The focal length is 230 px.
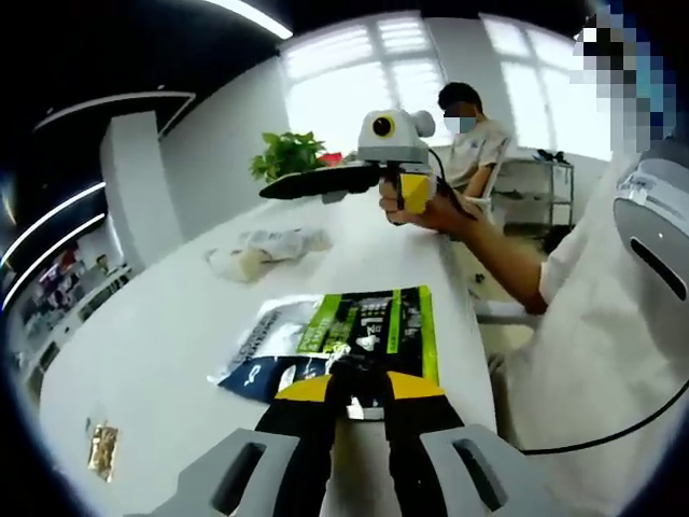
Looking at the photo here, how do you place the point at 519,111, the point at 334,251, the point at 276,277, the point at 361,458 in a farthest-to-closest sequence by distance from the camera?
the point at 519,111 > the point at 334,251 > the point at 276,277 > the point at 361,458

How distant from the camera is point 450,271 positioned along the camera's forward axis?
215 mm

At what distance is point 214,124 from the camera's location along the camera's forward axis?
210.2 centimetres

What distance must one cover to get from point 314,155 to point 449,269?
2.949 ft

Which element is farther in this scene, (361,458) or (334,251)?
(334,251)

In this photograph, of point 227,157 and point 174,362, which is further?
point 227,157

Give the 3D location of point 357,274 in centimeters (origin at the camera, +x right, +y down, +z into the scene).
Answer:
(0.3, 0.2, 25.2)

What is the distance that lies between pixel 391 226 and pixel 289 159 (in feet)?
2.41

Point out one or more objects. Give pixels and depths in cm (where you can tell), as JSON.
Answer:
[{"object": "green-black printed packet", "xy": [371, 324], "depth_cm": 17.1}, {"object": "white table", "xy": [163, 355]}]

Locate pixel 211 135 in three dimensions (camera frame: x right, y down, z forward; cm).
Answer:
(-190.9, -181.6, 216.9)

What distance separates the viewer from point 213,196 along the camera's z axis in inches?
100.14

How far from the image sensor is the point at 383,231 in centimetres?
36.6

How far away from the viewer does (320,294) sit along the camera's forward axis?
0.742ft

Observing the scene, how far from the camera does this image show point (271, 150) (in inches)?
35.05

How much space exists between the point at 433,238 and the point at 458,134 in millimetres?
1029

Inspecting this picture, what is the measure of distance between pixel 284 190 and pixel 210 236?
84.8 cm

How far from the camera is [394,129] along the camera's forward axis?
0.697 ft

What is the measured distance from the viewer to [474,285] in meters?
1.49
